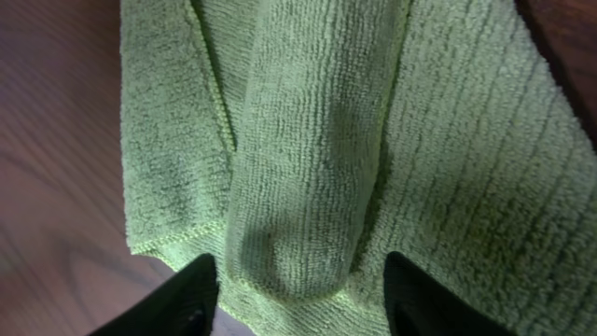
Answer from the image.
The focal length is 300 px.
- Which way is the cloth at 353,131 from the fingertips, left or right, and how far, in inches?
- Estimate: 0.7 inches right.
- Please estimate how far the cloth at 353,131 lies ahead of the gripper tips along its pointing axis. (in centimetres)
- Close to 1.7 centimetres.
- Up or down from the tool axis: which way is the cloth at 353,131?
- It's up in the gripper's frame.
